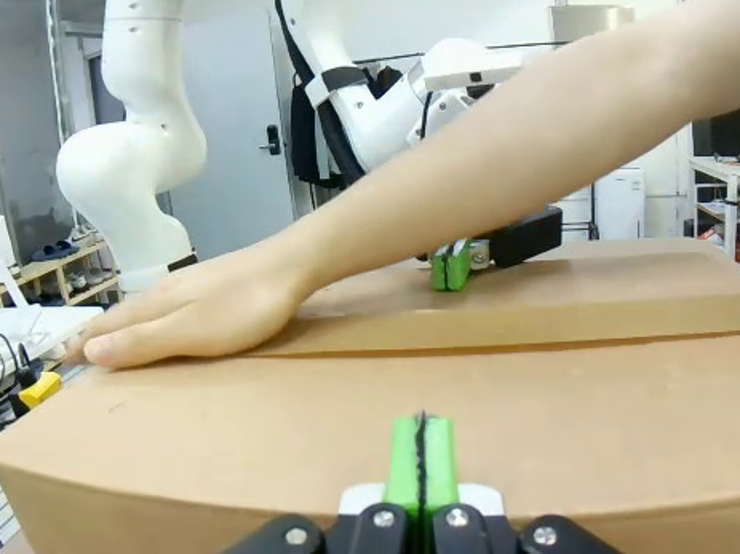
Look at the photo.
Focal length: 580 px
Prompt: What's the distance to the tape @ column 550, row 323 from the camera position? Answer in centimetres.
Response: Approx. 25.9 cm

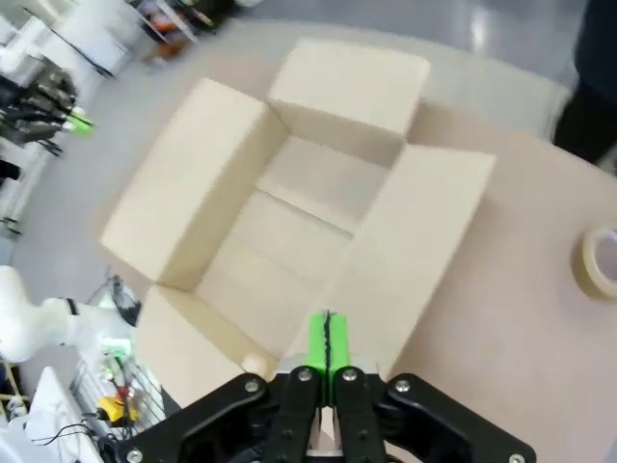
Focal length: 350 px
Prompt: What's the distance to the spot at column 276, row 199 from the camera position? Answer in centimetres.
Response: Approx. 58.6 cm

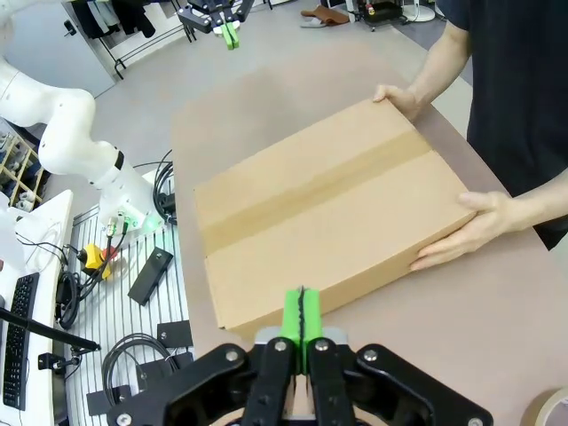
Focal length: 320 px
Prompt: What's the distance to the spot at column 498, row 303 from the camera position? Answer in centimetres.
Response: Approx. 37.7 cm

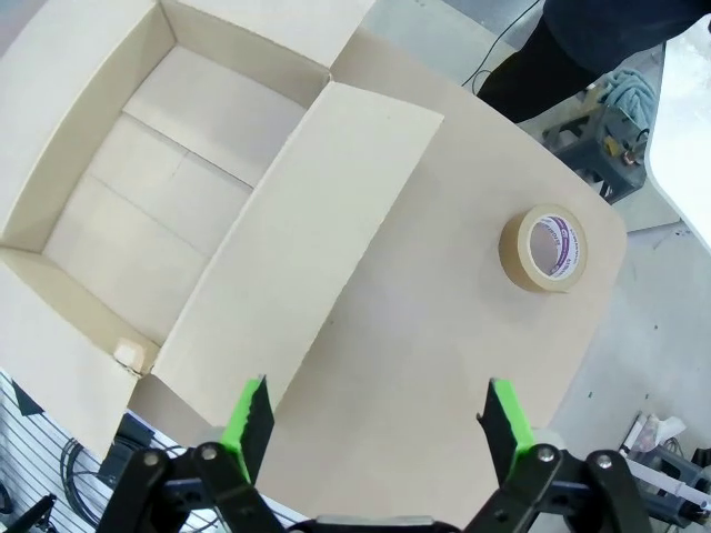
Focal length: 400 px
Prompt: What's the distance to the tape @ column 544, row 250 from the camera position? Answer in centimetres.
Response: Approx. 49.9 cm

